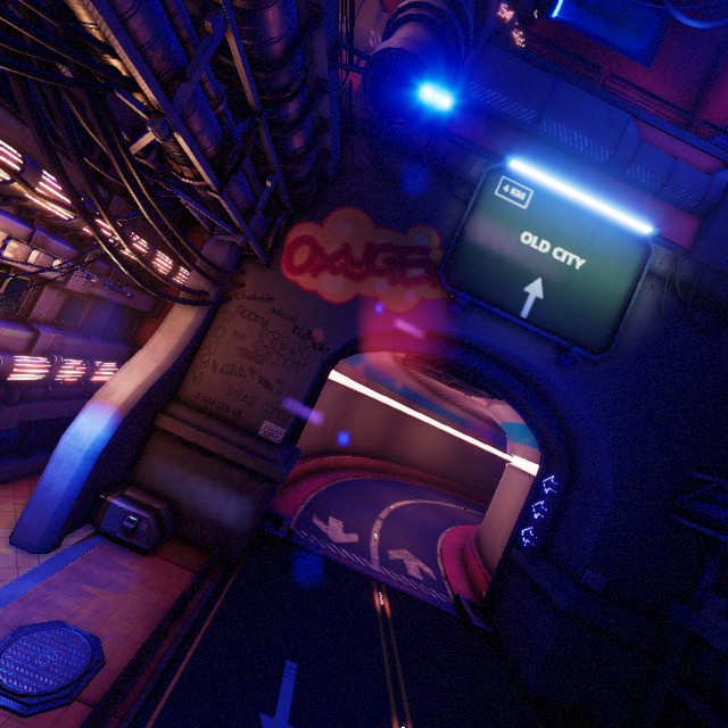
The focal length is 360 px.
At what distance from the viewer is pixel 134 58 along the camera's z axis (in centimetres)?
516

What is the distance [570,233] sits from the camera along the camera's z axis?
14.8 meters

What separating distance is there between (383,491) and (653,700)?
76.9ft

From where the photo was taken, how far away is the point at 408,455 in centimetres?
4834

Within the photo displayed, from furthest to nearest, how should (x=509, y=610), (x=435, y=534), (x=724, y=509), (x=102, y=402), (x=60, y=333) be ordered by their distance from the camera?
1. (x=435, y=534)
2. (x=509, y=610)
3. (x=724, y=509)
4. (x=60, y=333)
5. (x=102, y=402)

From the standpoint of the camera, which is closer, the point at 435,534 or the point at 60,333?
the point at 60,333

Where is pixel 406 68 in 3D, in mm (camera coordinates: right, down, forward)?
(1286, -8901, 10977)

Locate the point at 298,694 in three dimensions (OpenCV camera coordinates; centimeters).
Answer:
(-176, 888, 978)

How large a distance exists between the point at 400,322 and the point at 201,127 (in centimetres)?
935

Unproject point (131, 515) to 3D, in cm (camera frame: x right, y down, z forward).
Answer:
(-753, 492, 1179)

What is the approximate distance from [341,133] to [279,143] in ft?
16.6

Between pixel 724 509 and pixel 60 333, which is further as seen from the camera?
pixel 724 509

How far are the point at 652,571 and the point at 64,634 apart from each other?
786 inches

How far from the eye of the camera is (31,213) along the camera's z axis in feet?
31.3

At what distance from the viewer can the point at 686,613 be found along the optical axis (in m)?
14.0

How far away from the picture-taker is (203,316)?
13.0 metres

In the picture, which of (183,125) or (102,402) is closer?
(183,125)

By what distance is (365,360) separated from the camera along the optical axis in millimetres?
27359

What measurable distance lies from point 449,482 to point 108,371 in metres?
48.4

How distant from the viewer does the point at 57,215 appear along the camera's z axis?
9.53 m

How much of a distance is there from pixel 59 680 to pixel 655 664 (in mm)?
19615

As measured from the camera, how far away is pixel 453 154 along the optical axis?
14922 mm

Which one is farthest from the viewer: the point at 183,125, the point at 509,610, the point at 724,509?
the point at 509,610
